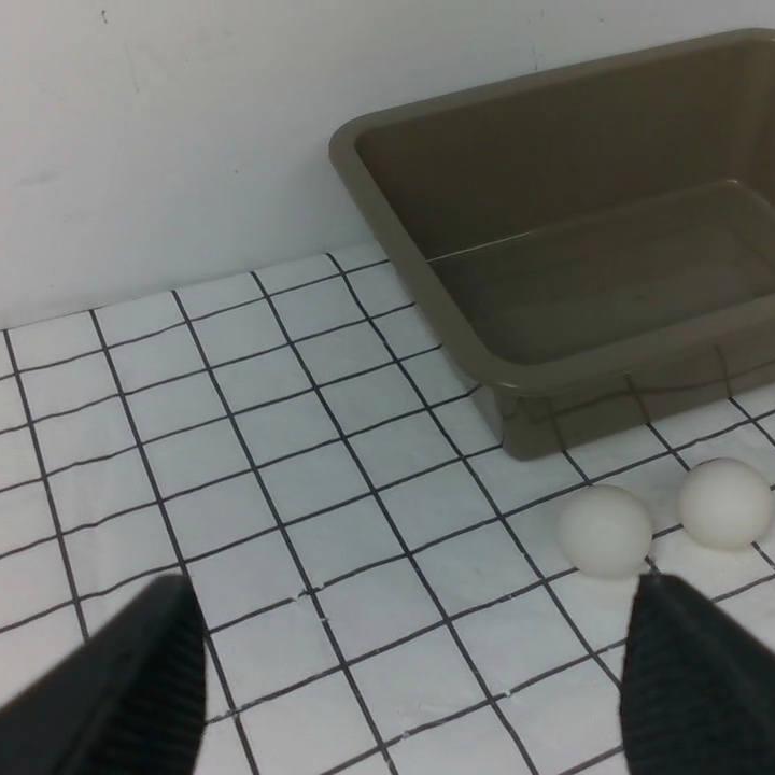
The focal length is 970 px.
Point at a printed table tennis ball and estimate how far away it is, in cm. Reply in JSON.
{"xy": [603, 523], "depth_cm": 41.8}
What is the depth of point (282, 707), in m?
0.390
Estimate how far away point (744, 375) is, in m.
0.479
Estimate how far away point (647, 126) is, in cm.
57.7
